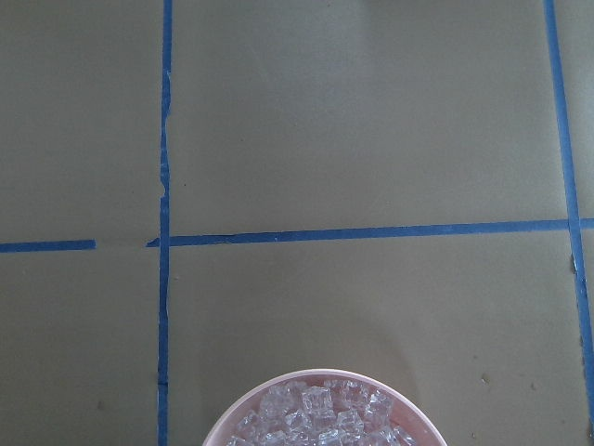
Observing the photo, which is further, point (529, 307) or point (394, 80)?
point (394, 80)

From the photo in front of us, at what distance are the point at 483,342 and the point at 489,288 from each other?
0.051 m

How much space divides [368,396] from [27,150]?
42.3 centimetres

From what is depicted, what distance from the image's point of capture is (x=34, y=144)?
45.7 cm

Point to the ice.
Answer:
(321, 418)

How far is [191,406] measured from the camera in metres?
0.415

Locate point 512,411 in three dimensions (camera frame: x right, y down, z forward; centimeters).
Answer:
(20.0, 17.6, 39.8)

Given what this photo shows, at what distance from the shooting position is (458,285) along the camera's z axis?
1.362ft

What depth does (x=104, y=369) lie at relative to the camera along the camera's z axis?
42.4cm

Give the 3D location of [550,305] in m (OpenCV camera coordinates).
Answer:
(0.241, 0.080, 0.408)

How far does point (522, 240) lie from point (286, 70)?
0.293 m

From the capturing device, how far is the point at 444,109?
1.434 feet

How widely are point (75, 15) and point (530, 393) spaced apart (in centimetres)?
60.9

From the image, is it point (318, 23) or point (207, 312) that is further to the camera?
point (318, 23)

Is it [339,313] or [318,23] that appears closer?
[339,313]

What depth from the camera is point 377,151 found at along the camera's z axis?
436 mm

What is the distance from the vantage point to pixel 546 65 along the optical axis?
0.437 metres

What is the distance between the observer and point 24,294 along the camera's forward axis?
438 millimetres
